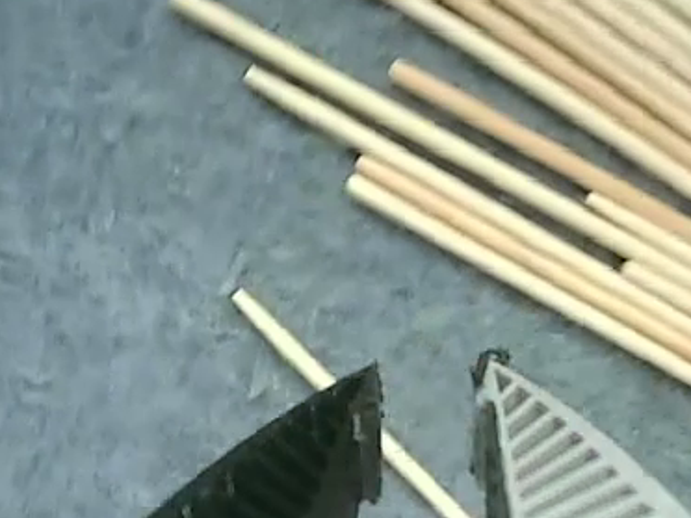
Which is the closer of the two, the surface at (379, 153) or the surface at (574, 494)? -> surface at (574, 494)
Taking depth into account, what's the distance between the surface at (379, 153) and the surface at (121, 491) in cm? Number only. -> 12.5
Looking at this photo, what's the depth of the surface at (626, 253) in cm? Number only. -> 21.9
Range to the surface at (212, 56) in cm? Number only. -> 22.1
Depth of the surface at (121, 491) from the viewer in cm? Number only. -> 25.1
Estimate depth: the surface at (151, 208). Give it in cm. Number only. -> 23.1
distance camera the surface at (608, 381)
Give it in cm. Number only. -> 23.0
